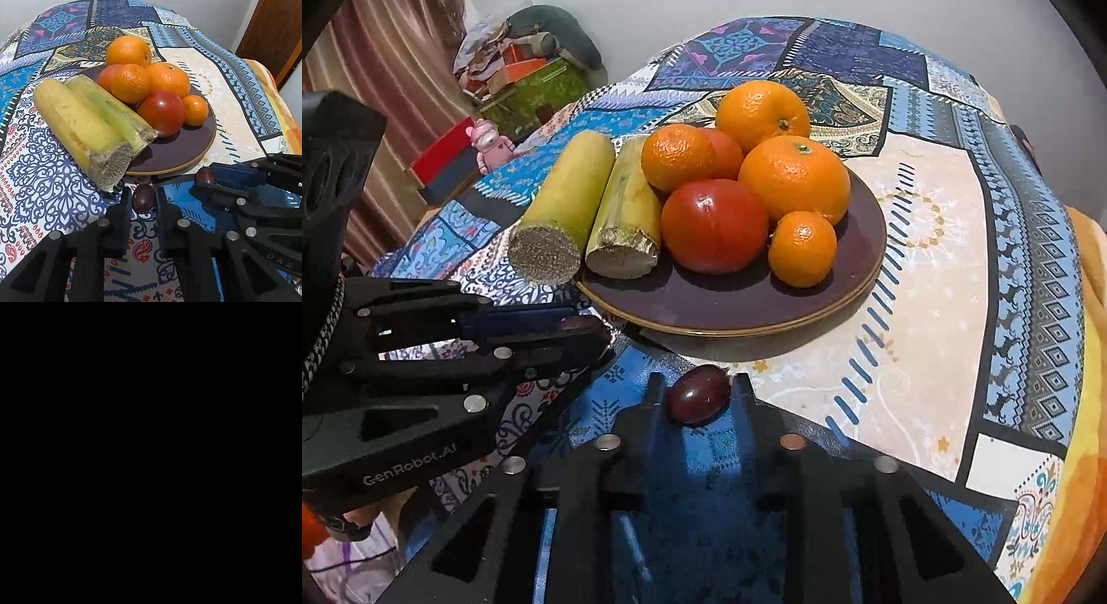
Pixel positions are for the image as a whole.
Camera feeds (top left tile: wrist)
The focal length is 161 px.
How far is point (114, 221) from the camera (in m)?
0.082
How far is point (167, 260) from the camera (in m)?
0.095
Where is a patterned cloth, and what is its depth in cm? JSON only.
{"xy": [45, 182], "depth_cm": 11.9}
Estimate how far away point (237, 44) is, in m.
1.531
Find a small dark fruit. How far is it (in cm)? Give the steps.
Location: (142, 198)
Edges: (143, 183), (143, 213)
Size in pixels = 213 - 183 = 30 px
Actual size ≈ 2.3 cm
Distance from the camera = focal length * actual size / size in pixels = 161 * 2.3 / 30 = 12.3 cm
